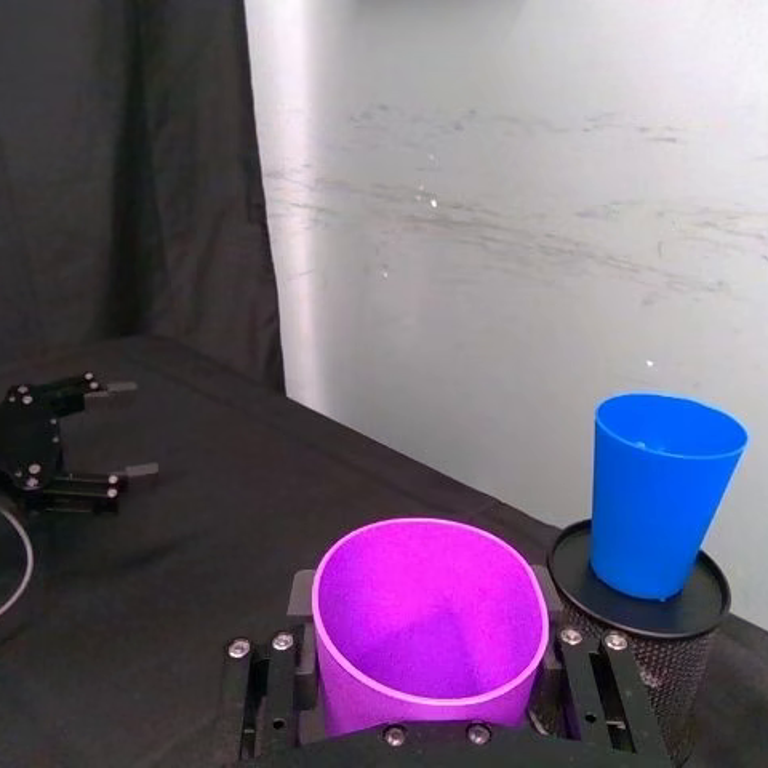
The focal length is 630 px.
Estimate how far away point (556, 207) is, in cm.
73.2
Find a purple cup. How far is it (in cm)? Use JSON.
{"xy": [428, 608], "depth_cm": 16.5}
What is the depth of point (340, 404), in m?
1.123
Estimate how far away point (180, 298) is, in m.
0.958
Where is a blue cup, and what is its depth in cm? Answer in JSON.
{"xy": [666, 455], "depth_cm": 25.4}
